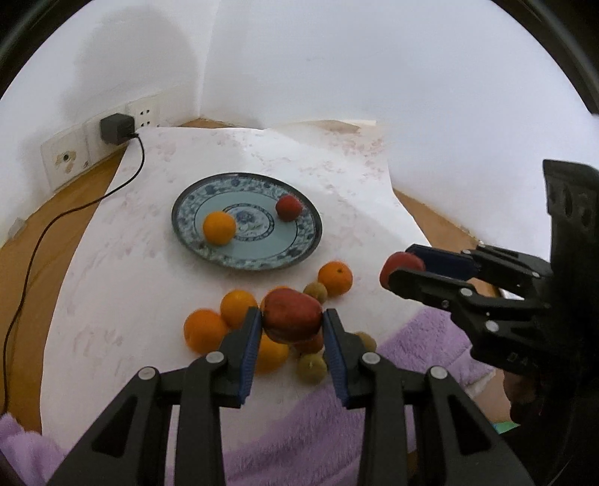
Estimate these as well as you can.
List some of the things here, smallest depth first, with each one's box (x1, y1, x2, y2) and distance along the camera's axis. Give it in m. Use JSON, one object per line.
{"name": "orange fruit", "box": [183, 308, 229, 354], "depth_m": 0.147}
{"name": "orange fruit", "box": [255, 333, 289, 374], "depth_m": 0.156}
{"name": "small green fruit", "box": [297, 354, 328, 385], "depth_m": 0.157}
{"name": "orange fruit", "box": [220, 289, 258, 329], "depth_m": 0.167}
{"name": "small green fruit", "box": [353, 332, 377, 353], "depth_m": 0.179}
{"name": "small green fruit", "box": [303, 282, 328, 304], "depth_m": 0.206}
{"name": "orange fruit", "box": [317, 261, 353, 297], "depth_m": 0.216}
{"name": "orange fruit", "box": [203, 211, 236, 246], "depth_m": 0.216}
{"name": "blue patterned plate", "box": [171, 173, 322, 271], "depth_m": 0.253}
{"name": "white wall socket", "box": [127, 94, 160, 131], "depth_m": 0.324}

